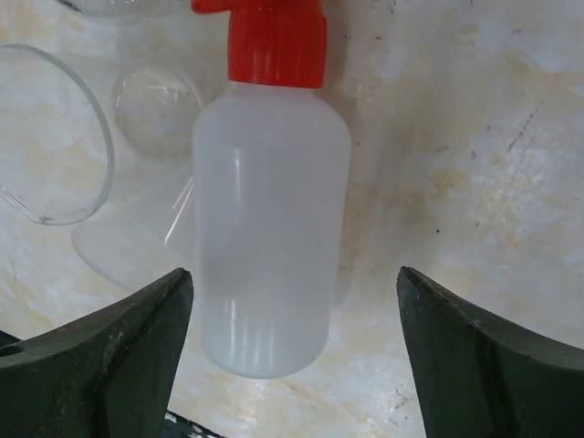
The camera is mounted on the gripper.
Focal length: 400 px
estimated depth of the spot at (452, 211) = 17cm
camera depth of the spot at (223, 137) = 14cm
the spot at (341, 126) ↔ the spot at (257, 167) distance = 3cm
